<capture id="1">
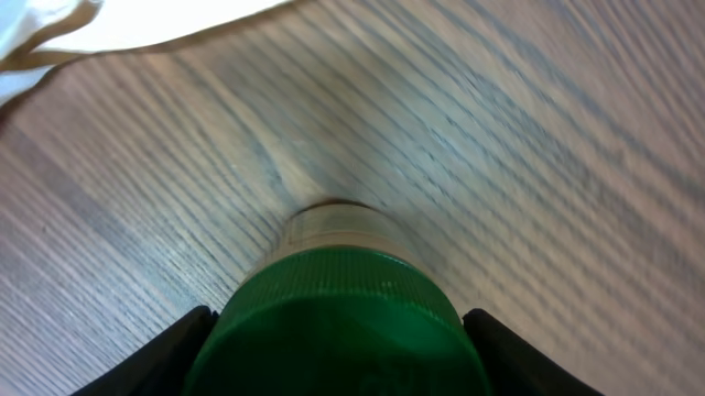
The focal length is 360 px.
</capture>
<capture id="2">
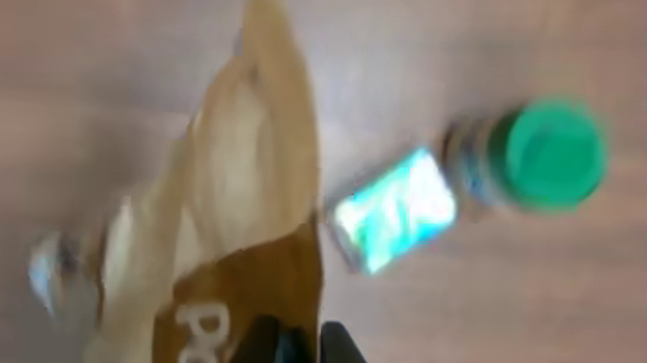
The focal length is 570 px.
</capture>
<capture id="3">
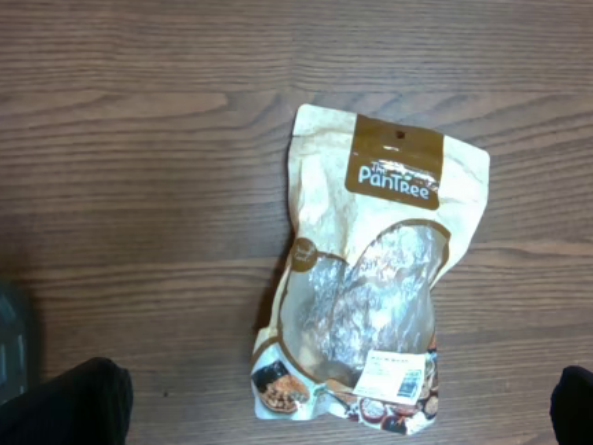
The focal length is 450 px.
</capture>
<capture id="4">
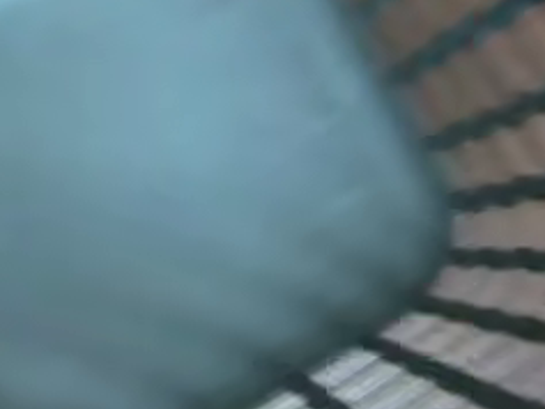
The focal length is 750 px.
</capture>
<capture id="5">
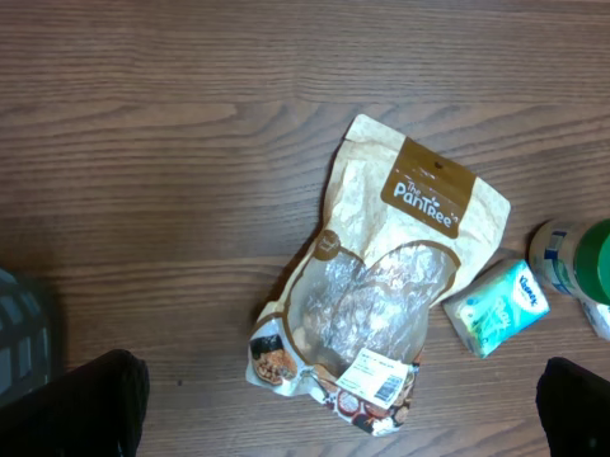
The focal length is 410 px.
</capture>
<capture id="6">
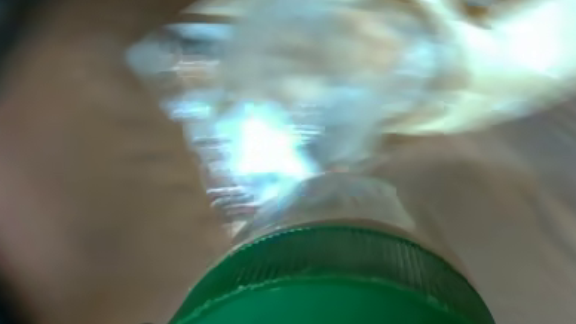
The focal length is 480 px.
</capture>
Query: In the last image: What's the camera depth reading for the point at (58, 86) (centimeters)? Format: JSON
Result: {"value_cm": 44.2}
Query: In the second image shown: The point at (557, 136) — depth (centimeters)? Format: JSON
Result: {"value_cm": 32.4}
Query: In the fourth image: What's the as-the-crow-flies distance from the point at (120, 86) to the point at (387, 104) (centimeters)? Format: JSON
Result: {"value_cm": 12.8}
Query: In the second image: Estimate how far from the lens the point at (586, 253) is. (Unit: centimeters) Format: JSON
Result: {"value_cm": 42.5}
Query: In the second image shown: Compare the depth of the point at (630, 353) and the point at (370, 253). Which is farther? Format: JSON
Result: {"value": "point at (630, 353)"}
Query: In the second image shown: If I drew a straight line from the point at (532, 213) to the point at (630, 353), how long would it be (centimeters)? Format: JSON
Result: {"value_cm": 13.1}
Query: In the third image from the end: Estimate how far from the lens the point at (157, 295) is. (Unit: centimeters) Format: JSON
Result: {"value_cm": 33.8}
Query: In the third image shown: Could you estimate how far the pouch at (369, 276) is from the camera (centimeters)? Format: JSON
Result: {"value_cm": 30.4}
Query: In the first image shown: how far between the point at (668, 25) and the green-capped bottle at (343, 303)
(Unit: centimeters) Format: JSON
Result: {"value_cm": 17.2}
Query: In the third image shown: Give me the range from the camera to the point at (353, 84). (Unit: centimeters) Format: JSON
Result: {"value_cm": 34.0}
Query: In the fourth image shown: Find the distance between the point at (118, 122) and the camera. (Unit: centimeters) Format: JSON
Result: {"value_cm": 34.1}
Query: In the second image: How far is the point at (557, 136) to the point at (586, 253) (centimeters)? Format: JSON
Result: {"value_cm": 14.1}
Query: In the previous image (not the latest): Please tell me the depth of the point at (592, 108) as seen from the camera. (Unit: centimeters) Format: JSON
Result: {"value_cm": 35.3}
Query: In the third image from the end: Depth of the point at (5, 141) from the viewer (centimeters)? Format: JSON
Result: {"value_cm": 32.7}
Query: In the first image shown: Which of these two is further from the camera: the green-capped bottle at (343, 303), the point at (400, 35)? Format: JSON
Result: {"value": "point at (400, 35)"}
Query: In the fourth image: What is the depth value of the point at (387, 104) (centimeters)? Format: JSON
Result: {"value_cm": 36.7}
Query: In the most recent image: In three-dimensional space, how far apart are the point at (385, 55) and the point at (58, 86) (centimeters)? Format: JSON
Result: {"value_cm": 31.7}
